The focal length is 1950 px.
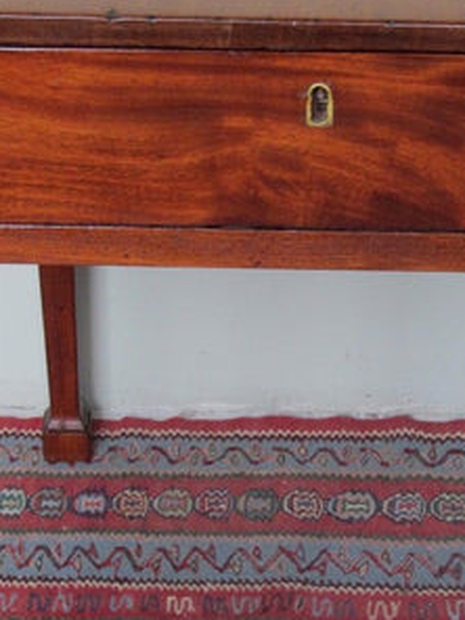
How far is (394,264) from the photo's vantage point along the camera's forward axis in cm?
125

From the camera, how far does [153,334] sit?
2205mm

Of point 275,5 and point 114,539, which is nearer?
point 275,5

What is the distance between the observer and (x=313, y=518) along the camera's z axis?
2084 mm

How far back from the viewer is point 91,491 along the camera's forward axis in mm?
2138

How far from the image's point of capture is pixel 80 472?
2.17 meters

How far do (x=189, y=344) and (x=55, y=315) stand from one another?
18 cm

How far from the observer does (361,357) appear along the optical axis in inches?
86.9

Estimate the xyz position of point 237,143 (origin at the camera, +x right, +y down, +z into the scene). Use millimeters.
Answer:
(3, -102, 1200)

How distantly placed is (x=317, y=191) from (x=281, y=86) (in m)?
0.08

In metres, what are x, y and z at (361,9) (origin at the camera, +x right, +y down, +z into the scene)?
(0.08, -0.18, 1.15)

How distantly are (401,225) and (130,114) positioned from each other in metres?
0.18

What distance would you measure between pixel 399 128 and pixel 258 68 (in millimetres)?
94

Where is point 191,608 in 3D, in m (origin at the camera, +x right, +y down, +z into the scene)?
(-0.04, 0.30, 1.97)

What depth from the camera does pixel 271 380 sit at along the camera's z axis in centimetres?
223

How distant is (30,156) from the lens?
1.22 meters

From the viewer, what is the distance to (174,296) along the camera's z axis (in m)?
2.17

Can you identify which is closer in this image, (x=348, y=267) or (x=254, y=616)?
(x=348, y=267)

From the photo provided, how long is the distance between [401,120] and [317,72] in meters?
0.06

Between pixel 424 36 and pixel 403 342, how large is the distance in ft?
3.53
